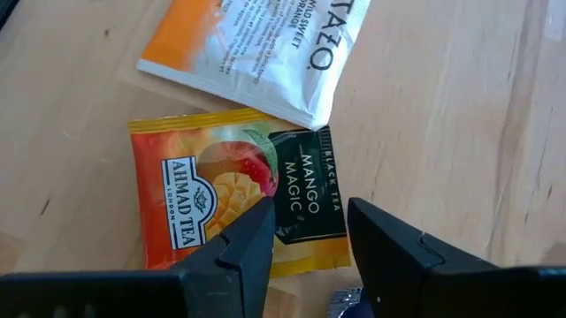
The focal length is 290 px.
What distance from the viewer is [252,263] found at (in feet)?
0.222

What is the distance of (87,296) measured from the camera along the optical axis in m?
0.035

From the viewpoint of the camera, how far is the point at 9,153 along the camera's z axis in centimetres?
10.7

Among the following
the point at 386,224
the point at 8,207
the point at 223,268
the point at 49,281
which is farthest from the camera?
the point at 8,207

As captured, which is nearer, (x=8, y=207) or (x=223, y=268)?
(x=223, y=268)

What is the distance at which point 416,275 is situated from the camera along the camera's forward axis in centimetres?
6.1

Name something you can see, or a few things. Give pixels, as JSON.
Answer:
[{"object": "yellow-orange mango tea packet", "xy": [212, 203]}, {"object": "white-and-orange packet", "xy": [256, 44]}]

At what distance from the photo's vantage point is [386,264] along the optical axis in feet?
0.245

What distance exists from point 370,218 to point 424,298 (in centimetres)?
3.0

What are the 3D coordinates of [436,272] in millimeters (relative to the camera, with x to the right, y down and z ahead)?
(29, 22, 57)

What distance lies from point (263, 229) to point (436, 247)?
4.4cm

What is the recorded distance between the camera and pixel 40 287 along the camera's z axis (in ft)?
0.111

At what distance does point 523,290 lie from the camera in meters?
0.037

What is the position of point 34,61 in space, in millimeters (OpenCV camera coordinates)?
(-100, -39, 112)

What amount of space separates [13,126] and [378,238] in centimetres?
13.7

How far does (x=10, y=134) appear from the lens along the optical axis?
108 millimetres

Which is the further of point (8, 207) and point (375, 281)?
point (8, 207)
